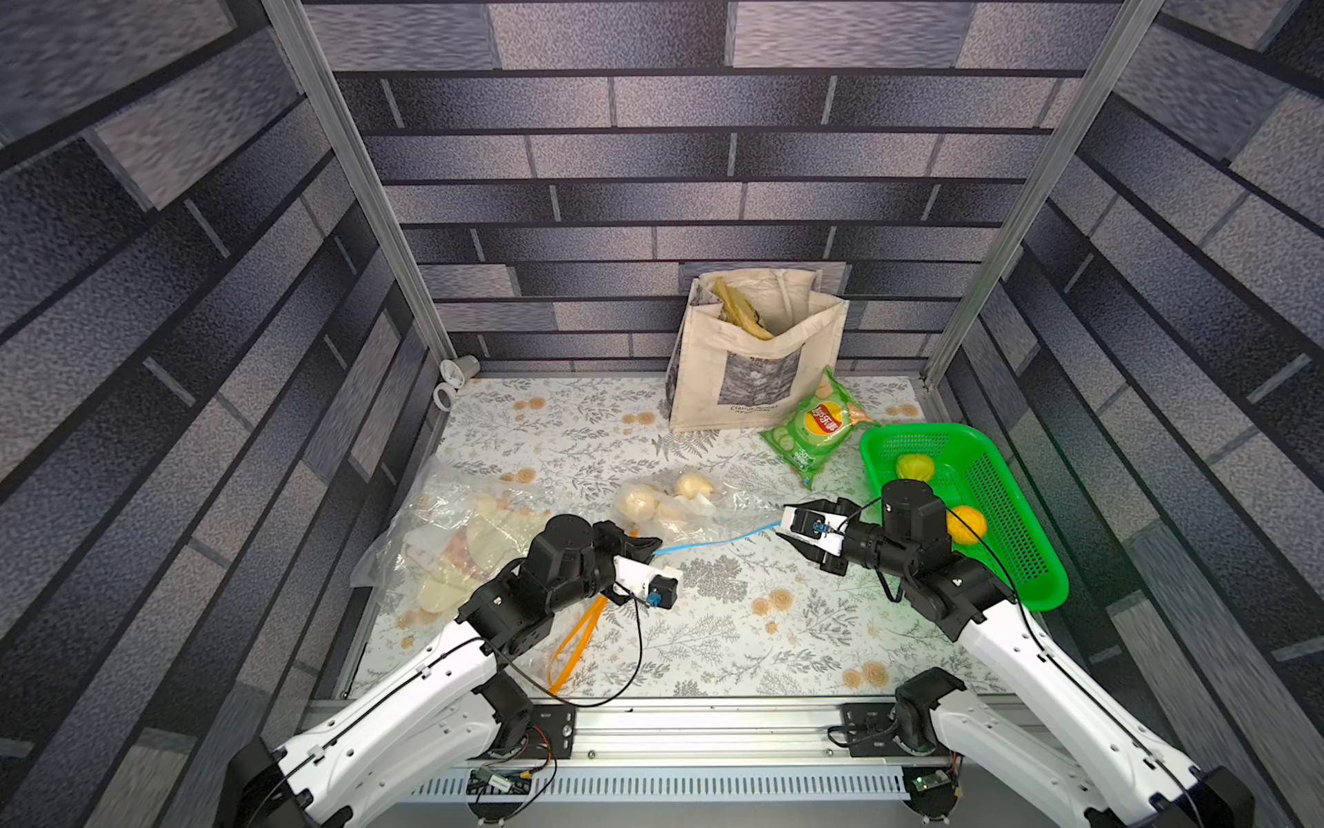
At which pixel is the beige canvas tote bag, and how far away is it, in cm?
(745, 348), 91.1 cm
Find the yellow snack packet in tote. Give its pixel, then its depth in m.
(737, 308), 0.969 m
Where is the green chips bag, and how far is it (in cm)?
(805, 440), 101.4 cm
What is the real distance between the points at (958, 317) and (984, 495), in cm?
40.4
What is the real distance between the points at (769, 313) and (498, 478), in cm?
68.3
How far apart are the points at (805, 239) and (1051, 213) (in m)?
0.42
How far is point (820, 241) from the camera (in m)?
1.01
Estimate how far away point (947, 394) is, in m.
1.22
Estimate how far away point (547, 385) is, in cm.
121.7
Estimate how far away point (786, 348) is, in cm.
91.1
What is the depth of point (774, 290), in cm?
105.1
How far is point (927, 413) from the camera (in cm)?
117.6
